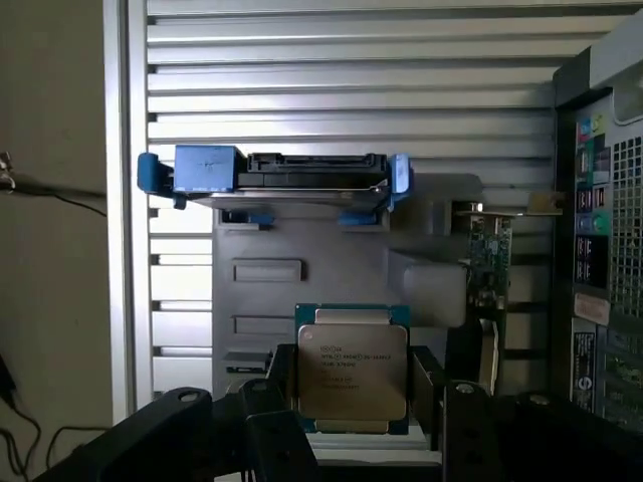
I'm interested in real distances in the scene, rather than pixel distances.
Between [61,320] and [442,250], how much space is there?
4.215 feet

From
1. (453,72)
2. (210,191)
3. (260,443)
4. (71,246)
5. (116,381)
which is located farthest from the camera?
(71,246)

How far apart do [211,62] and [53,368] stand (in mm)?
1274

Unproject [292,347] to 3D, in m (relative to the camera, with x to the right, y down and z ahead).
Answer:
(-0.010, 0.037, 0.141)

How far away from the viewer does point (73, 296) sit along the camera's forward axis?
3.932ft

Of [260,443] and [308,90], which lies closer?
[260,443]

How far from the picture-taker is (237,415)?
9.8 centimetres

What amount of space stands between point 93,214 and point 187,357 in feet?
3.39

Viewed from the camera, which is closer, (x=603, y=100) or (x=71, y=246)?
(x=603, y=100)

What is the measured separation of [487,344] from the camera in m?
0.24

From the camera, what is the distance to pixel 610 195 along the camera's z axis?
0.859 feet

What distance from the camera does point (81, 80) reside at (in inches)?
45.48

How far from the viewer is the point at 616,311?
0.26 m

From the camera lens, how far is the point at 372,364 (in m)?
0.14

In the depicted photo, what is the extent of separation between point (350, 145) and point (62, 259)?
1198mm

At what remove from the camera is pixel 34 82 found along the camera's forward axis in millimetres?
1168

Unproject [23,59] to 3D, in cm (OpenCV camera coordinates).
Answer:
(-88.8, -55.6, 116.9)

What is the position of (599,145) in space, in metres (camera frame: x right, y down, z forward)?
(0.193, -0.070, 0.272)

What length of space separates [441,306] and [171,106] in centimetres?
27.6

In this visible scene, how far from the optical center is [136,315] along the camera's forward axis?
33.8 centimetres

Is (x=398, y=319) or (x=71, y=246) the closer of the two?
(x=398, y=319)

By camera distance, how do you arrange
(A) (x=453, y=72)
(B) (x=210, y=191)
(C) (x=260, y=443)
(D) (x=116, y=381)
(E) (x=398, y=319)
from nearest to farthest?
(C) (x=260, y=443) → (E) (x=398, y=319) → (B) (x=210, y=191) → (A) (x=453, y=72) → (D) (x=116, y=381)

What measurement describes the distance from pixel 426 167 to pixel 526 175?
0.267ft
